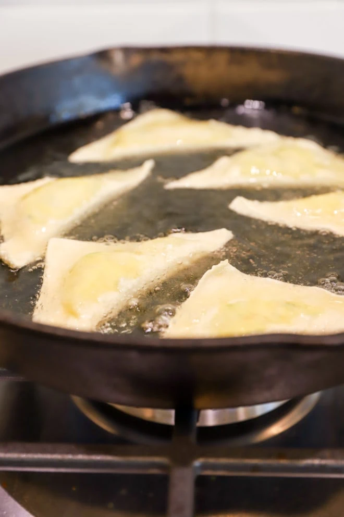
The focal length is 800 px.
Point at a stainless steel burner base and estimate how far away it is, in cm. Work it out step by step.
Location: (205, 418)
Edge pixels: (78, 407), (301, 418)
Size in pixels = sqrt((301 - 78)**2 + (418 - 407)**2) = 223 px
Actual size ~ 10.7 cm
Depth = focal length * actual size / size in pixels = 800 * 10.7 / 223 = 38.4 cm
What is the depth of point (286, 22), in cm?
60.6
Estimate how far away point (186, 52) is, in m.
0.578
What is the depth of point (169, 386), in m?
0.320
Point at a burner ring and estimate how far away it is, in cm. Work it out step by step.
Location: (203, 432)
Edge pixels: (88, 418), (314, 405)
Size in pixels = sqrt((314 - 88)**2 + (418 - 405)**2) = 226 px
Actual size ~ 10.8 cm
Depth = focal length * actual size / size in pixels = 800 * 10.8 / 226 = 38.2 cm
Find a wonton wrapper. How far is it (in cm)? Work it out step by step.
Location: (169, 137)
Edge pixels: (72, 152), (277, 134)
Size in pixels = sqrt((277 - 72)**2 + (152 - 134)**2) = 206 px
Actual size ~ 13.9 cm
Depth = focal length * actual size / size in pixels = 800 * 13.9 / 206 = 54.0 cm
